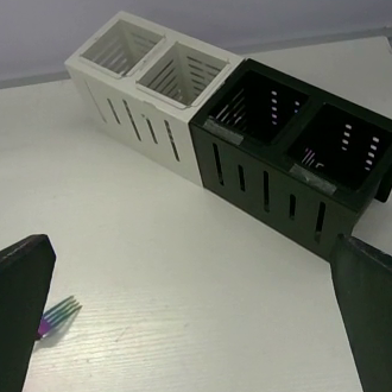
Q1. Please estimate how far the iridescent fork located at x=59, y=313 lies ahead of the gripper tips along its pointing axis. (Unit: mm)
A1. About 144 millimetres

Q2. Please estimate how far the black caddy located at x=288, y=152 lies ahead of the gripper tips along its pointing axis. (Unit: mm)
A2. About 228 millimetres

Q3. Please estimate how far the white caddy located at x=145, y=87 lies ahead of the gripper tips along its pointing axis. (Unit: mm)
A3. About 329 millimetres

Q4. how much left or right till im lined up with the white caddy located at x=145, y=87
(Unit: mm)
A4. Left by 49 millimetres

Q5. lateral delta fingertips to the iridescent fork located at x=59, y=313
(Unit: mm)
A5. Left by 143 millimetres

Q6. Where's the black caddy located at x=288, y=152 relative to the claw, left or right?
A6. Right

